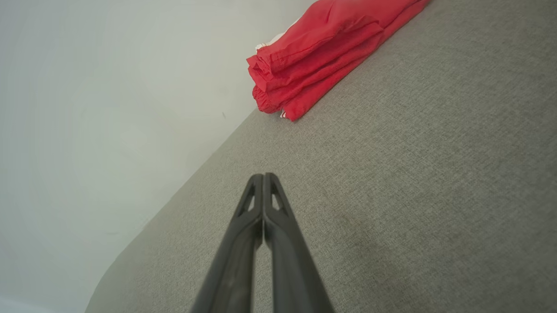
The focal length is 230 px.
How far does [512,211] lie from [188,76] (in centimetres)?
54.7

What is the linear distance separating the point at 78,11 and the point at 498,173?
2.087 ft

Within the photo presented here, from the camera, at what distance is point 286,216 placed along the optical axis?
0.079 meters

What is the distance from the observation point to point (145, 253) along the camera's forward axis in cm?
37.1

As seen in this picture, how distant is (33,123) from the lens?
1.625 feet

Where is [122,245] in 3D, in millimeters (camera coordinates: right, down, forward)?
(-503, 287, 730)

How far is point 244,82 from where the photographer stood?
0.544 meters

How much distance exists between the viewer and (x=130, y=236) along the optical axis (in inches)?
28.25

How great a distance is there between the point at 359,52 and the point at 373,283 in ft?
0.718

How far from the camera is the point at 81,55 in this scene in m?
0.449

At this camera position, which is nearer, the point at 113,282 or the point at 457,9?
the point at 457,9

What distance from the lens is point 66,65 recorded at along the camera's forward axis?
0.452 metres

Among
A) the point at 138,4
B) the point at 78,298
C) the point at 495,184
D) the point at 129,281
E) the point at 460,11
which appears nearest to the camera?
the point at 495,184

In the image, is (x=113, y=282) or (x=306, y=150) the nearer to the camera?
(x=306, y=150)

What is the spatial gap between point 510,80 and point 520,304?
125mm

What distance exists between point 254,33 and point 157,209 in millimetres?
555

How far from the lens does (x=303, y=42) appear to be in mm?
245

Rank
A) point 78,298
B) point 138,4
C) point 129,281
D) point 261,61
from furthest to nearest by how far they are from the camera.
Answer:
point 78,298 > point 138,4 > point 129,281 > point 261,61

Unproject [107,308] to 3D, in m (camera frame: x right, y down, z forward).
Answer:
(-0.280, 0.251, 0.364)

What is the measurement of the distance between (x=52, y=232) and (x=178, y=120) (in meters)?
0.549

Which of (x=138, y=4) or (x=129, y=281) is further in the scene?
(x=138, y=4)

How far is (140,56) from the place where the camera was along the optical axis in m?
0.473

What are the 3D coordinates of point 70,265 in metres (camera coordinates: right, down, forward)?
(-0.696, 0.368, 0.739)
